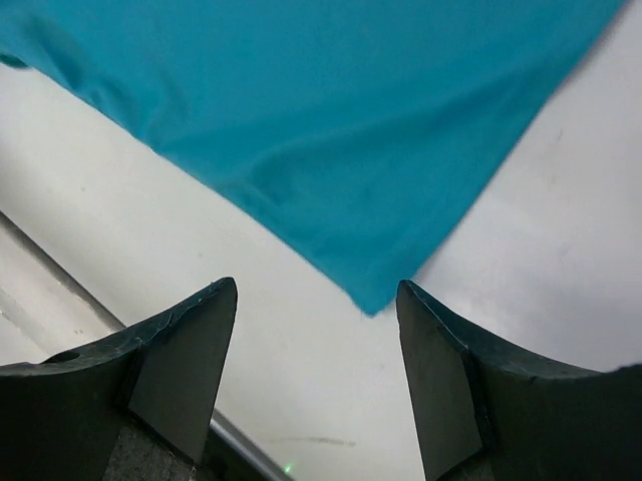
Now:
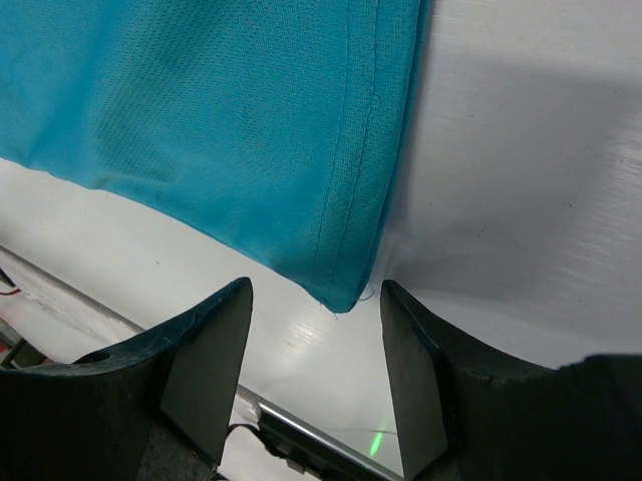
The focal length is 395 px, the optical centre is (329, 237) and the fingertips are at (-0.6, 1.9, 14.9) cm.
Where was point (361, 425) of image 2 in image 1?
[301, 433]
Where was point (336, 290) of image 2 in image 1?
[377, 297]
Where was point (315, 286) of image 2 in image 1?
[362, 293]
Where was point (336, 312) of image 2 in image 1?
[369, 314]
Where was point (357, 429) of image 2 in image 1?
[295, 438]
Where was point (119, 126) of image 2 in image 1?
[281, 163]
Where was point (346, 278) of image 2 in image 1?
[389, 288]
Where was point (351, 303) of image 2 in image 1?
[381, 308]
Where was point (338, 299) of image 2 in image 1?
[375, 304]
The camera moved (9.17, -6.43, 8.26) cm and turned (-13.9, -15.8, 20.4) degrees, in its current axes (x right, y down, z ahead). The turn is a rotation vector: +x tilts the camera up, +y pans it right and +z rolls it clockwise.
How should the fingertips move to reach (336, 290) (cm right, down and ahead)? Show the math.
Same point in image 1: (377, 297)
Lens distortion: small
Corrected for the turn = (377, 297) rotated by (13.9, 15.8, -20.4) degrees = (495, 160)
Shift in x = 495 - 336 = 159 px
Pixels from centre = 495 - 329 = 166 px
Depth = (focal length * move right - pixels from centre * move ahead) / shift = (395 * 9.17 - 166 * 8.26) / 159 = (3622.15 - 1371.16) / 159 = 2250.99 / 159 = 14.2 cm
Right of the camera = (x - centre x) * depth / focal length = (336 - 329) * 14.2 / 395 = 0.3 cm
Down from the camera = (y - centre y) * depth / focal length = (290 - 237) * 14.2 / 395 = 1.9 cm
Offset = (right, down, depth) - fingertips = (0.3, 1.9, 14.2) - (-0.6, 1.9, 14.9) = (0.9, 0.0, -0.7) cm
Would closing now pinch that exact spot? yes
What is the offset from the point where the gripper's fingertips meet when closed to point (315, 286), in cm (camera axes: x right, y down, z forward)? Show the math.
Same point in image 1: (362, 293)
Lens distortion: small
Corrected for the turn = (362, 293) rotated by (13.9, 15.8, -20.4) degrees = (477, 162)
Shift in x = 477 - 315 = 162 px
Pixels from centre = 477 - 329 = 148 px
Depth = (focal length * move right - pixels from centre * move ahead) / shift = (395 * 9.17 - 148 * 8.26) / 162 = (3622.15 - 1222.48) / 162 = 2399.67 / 162 = 14.8 cm
Right of the camera = (x - centre x) * depth / focal length = (315 - 329) * 14.8 / 395 = -0.5 cm
Down from the camera = (y - centre y) * depth / focal length = (286 - 237) * 14.8 / 395 = 1.8 cm
Offset = (right, down, depth) - fingertips = (-0.5, 1.8, 14.8) - (-0.6, 1.9, 14.9) = (0.1, -0.1, -0.1) cm
Would closing now pinch that exact spot? yes
